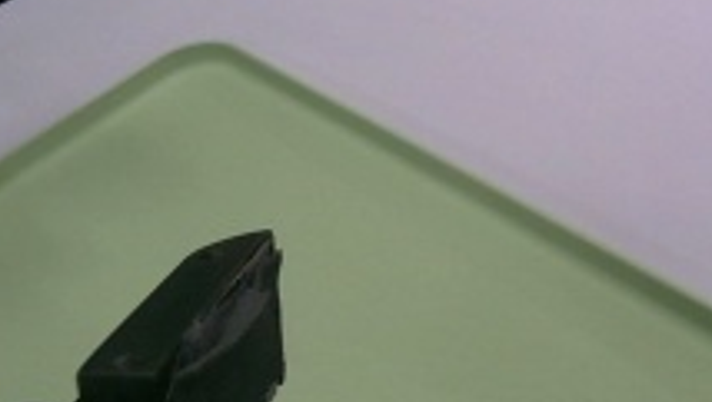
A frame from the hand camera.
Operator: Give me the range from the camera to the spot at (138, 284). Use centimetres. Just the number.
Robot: 34.1
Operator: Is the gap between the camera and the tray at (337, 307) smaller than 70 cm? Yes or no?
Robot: yes
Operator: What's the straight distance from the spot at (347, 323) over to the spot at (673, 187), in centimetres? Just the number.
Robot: 15.1
